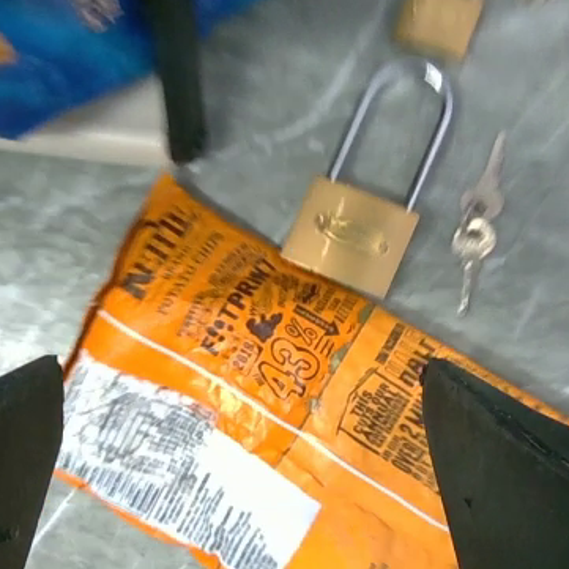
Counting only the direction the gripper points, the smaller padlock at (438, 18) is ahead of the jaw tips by 21 cm.
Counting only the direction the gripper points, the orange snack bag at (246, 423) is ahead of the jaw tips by 6 cm.
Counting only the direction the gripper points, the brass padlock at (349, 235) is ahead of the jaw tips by 14 cm.
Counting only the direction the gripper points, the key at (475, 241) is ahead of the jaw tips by 14 cm.
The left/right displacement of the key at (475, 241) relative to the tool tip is 11 cm to the right.
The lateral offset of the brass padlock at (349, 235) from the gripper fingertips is 5 cm to the right.
